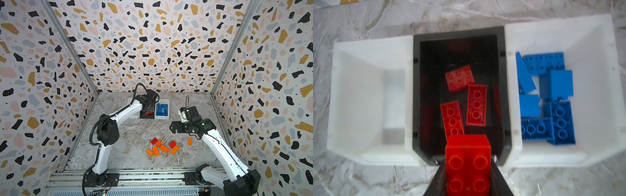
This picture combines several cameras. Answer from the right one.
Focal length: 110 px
Q1. Length of the straight line joining the black container at pixel column 416, row 95 and the square red lego at pixel column 468, row 149? Give it in centimetres. Leave out the unit.
A1. 10.3

Q2. So how far away from us is the white container at pixel column 592, row 84 in this picture? Give it in centimetres. Leave out the unit.
A2. 14.0

Q3. Tell me how much more distant the point at column 368, row 78 is than the black container at pixel column 416, row 95. Give it in centimetres. Leave out the unit.
A3. 5.8

Q4. By what amount is the point at column 369, row 87 deeper than the point at column 516, row 96? Give it in centimetres. Leave out the unit.
A4. 7.0

Q5. Measured from the camera, is the square red lego at pixel column 468, row 149 farther than the point at column 527, row 169? Reply YES or NO.
A5. NO

Q6. Tell me how much more distant the point at column 481, row 76 is than the point at column 589, row 96. Give it in centimetres. Leave out the unit.
A6. 6.8

Q7. How far does the camera sit from the point at column 341, row 104? Give it in centimetres. Leave out the unit.
A7. 15.7

Q8. How much is the distance from the point at column 369, row 87 to the white container at pixel column 592, row 84? Give it in centimetres. Leave out the unit.
A8. 34.2

